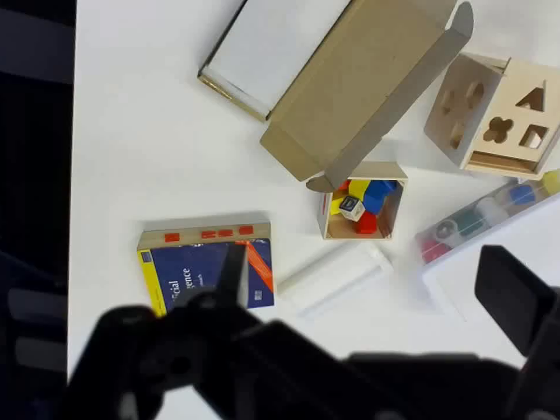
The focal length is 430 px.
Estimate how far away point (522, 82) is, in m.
0.580
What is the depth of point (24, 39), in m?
0.729
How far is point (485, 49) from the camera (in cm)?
67.2
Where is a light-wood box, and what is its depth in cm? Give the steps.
Location: (506, 101)
Edges: (490, 171), (516, 59)
Size in the image = √((516 − 490)² + (171 − 59)²) = 115 px
True size ≈ 15.8 cm
Distance from the camera = focal length × true size ÷ size in the image = 430 × 15.8 ÷ 115 = 59.1 cm
